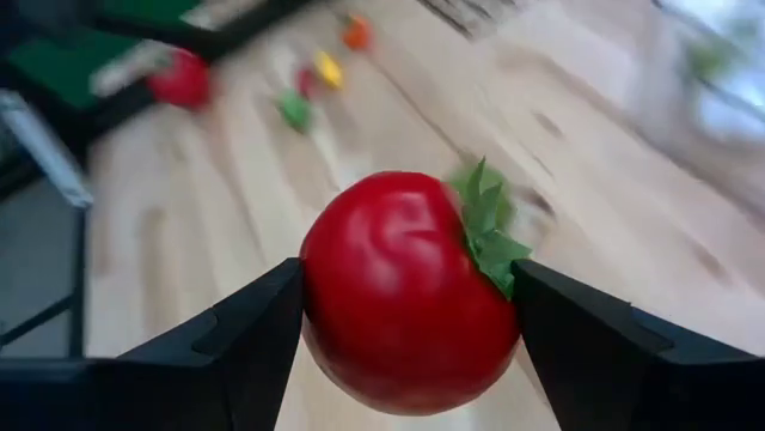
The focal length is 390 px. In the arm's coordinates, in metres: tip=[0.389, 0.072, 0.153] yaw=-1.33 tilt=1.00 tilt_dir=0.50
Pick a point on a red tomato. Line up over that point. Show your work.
Red tomato: at (410, 334)
Going straight down, the gripper lands at: (418, 280)
Error right in the picture ≈ 0.001 m
Error up in the picture ≈ -0.019 m
Picture right, in the arm's axes = (cos(yaw), sin(yaw)) = (cos(-1.33), sin(-1.33)) = (0.238, -0.971)
Picture up, in the arm's axes = (-sin(yaw), cos(yaw)) = (0.971, 0.238)
Move = error right × picture right + error up × picture up = 0.001 × (0.238, -0.971) + (-0.019) × (0.971, 0.238) = (-0.018, -0.005) m
New position = tip + move = (0.389, 0.072) + (-0.018, -0.005) = (0.371, 0.067) m
Length of the move = √((-0.018)² + (-0.005)²) = 0.019 m
Lined up before the move (within 0.02 m)? 0.019 < 0.02, so yes
